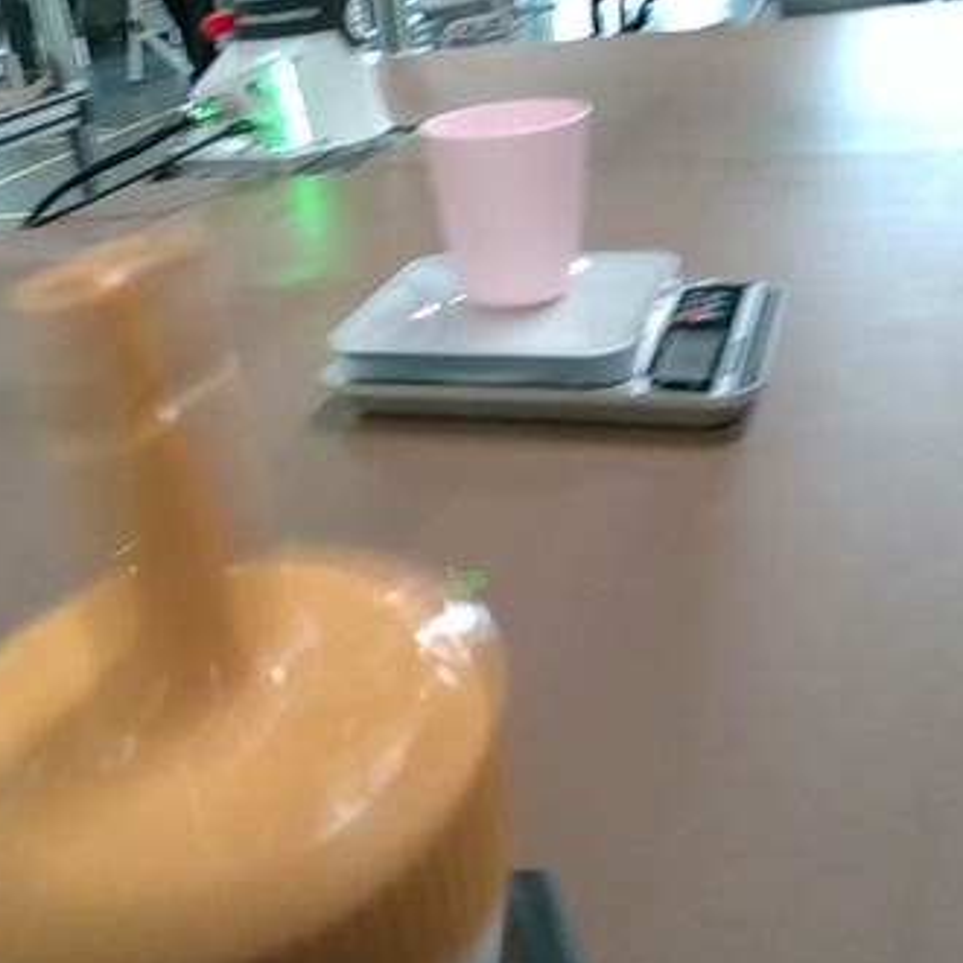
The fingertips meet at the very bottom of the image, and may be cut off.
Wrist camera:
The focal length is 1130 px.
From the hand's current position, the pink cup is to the right.
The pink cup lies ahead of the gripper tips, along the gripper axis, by 35 cm.
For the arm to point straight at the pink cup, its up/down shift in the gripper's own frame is 17 cm up.
